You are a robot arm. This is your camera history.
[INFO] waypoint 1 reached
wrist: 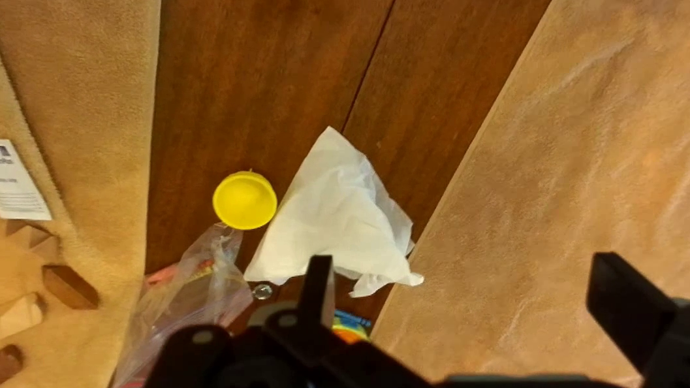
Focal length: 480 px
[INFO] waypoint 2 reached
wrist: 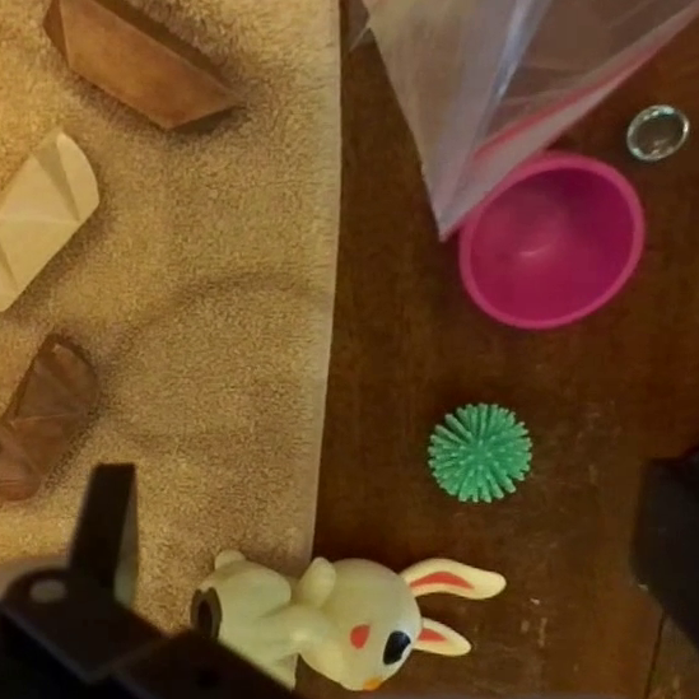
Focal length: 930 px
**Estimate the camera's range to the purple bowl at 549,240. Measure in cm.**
33.5 centimeters

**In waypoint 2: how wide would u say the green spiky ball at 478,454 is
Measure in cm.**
4.0 centimeters

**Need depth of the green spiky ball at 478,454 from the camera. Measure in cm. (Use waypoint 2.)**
35.5 centimeters

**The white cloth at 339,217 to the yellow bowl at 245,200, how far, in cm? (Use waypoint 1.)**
10.1 centimeters

